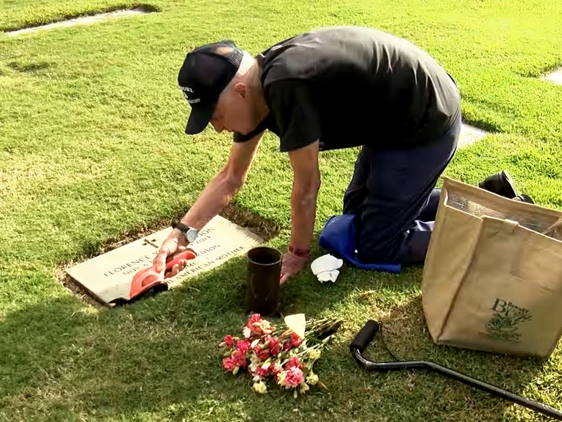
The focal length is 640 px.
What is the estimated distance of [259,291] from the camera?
2.42 metres

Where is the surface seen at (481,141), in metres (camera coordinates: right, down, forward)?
(1.25, -0.44, 3.94)

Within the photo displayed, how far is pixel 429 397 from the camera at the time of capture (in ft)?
6.99

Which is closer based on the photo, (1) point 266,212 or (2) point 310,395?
(2) point 310,395

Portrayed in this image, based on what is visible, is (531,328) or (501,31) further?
(501,31)

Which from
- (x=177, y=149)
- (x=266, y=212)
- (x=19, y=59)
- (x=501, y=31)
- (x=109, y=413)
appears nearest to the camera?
(x=109, y=413)

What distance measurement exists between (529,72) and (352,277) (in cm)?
323

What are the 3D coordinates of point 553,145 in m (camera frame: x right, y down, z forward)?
(1.70, -0.41, 3.91)

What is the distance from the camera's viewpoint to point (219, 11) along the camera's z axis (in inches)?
261

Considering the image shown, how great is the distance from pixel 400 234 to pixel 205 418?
115 centimetres

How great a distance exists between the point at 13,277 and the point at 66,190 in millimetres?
746

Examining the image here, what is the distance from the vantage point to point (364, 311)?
8.32ft

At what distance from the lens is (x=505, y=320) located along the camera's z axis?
2.17 meters

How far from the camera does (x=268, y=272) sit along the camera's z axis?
236 centimetres

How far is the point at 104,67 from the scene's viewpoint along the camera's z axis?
16.5 feet

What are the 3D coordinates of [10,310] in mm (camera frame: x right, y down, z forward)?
(-1050, 387, 2530)

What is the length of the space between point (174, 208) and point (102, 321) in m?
0.89

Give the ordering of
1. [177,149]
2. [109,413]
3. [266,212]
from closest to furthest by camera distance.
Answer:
[109,413], [266,212], [177,149]

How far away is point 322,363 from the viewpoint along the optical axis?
7.46ft

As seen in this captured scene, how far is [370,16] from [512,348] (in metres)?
4.98

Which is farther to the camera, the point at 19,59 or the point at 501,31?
the point at 501,31

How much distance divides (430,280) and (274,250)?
600mm

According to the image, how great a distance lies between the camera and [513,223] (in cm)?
198
